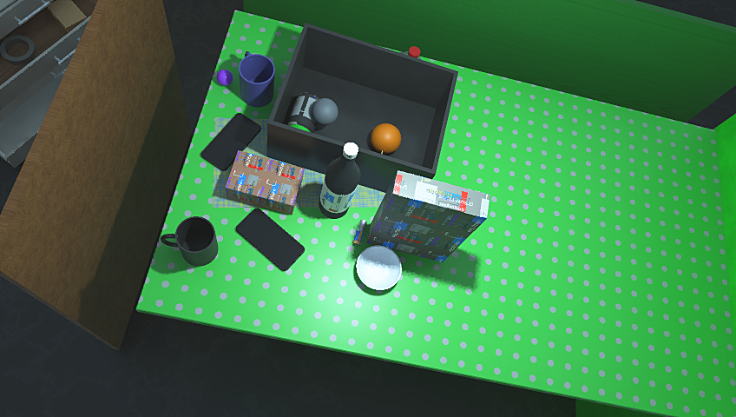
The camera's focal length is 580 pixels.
Does the mug at pixel <256, 73> appear closer to the camera than the bottle at pixel <340, 183> in this picture? Write 1 for yes and 0 for no. 0
the bowl at pixel <378, 268> further than 7 feet from cam
Write 1 for yes and 0 for no. 0
how far away is the spot at <386, 235> from the camera in this shot
A rough figure will do. It's roughly 4 feet from the lens.
